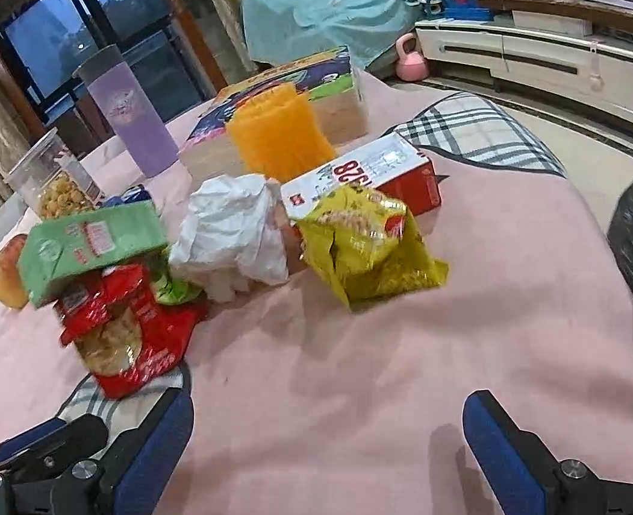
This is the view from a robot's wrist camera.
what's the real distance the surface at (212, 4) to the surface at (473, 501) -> ~278.6 centimeters
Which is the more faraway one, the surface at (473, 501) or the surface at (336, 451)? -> the surface at (336, 451)
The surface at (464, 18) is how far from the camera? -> ~130.6 centimeters
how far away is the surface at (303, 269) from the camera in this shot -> ~20.9 centimeters
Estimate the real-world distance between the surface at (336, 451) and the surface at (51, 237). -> ~16.8 centimeters
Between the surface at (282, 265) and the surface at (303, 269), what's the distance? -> ~1.2 centimeters
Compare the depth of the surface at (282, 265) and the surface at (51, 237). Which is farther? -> the surface at (282, 265)
